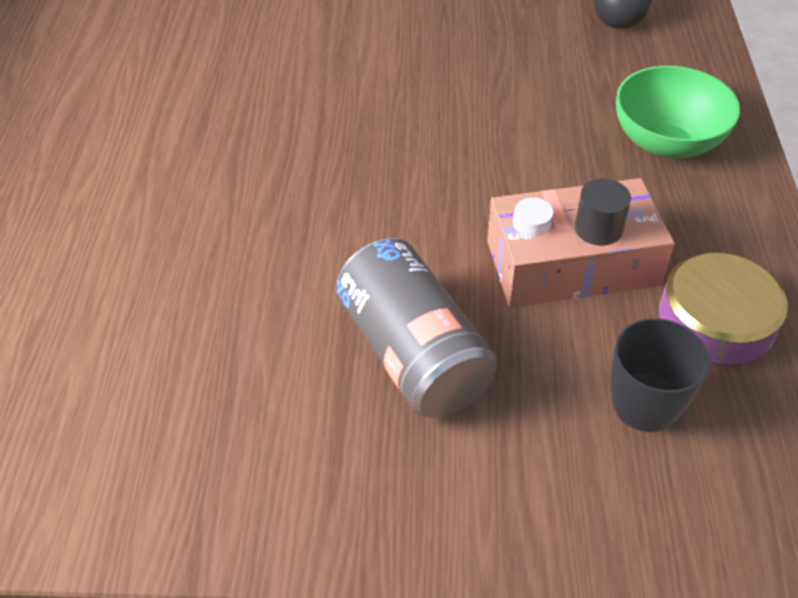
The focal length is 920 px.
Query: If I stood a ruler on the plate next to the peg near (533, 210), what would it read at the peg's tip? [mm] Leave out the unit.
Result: 13
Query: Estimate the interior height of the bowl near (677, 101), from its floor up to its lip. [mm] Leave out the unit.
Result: 42
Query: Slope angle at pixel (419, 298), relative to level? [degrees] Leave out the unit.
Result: 4
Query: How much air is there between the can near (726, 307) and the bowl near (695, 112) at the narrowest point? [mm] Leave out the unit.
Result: 114
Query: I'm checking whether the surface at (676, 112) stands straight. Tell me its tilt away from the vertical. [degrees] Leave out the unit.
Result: 50
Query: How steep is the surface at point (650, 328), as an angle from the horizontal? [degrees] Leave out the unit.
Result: 88
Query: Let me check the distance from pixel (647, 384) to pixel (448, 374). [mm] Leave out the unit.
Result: 151
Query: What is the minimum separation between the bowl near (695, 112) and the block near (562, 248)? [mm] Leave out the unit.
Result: 60
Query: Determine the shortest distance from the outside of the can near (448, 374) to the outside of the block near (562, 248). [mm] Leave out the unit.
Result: 52
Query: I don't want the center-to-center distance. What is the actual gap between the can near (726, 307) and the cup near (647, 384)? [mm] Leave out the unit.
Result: 27
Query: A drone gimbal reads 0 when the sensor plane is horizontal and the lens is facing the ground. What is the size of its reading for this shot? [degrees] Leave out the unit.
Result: 40
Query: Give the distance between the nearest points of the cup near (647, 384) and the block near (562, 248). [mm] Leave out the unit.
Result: 73
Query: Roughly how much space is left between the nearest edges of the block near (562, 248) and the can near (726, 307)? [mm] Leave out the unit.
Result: 7
